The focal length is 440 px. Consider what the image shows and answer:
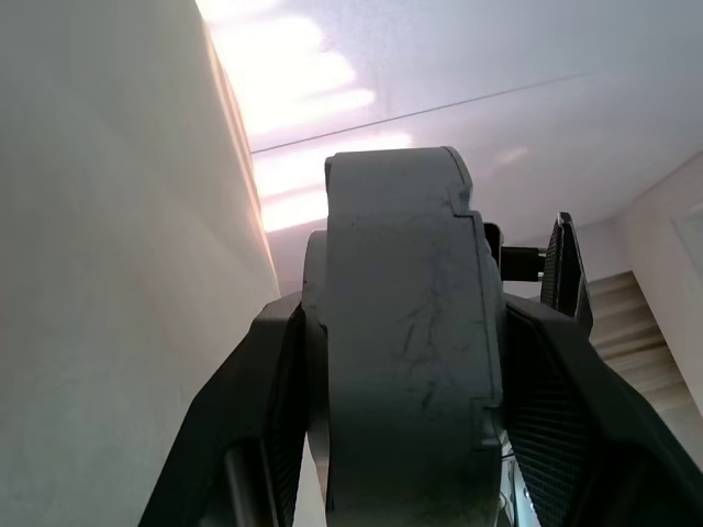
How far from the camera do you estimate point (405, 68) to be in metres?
0.795

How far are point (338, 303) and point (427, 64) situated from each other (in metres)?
0.831

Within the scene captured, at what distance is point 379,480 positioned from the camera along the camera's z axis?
74 millimetres

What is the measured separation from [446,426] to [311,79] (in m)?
0.781

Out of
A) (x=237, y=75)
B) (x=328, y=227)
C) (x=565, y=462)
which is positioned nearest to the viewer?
(x=565, y=462)

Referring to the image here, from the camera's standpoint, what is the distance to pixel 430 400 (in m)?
0.072

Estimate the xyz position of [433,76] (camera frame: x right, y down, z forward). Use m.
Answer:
(0.154, -0.366, 0.831)

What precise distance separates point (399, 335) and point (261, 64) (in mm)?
736

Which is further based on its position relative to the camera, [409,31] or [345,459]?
[409,31]

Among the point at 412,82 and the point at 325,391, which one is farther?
the point at 412,82

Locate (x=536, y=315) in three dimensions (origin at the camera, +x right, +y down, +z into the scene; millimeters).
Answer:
(33, 9, 77)

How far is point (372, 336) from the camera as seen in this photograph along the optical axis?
7.6cm

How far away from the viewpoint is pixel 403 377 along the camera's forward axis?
7.3 centimetres

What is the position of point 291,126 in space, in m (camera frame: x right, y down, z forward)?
(-0.122, -0.275, 0.853)

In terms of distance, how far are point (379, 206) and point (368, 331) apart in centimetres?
2.8

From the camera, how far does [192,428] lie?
0.064 meters

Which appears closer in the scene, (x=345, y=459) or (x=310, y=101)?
(x=345, y=459)

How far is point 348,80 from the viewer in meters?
0.785

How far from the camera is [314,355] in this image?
82 mm

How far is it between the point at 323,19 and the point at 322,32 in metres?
0.024

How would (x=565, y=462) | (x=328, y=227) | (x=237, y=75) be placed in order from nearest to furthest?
(x=565, y=462)
(x=328, y=227)
(x=237, y=75)

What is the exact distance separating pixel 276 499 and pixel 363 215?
0.176ft

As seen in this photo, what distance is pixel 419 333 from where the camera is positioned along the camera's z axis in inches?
2.99
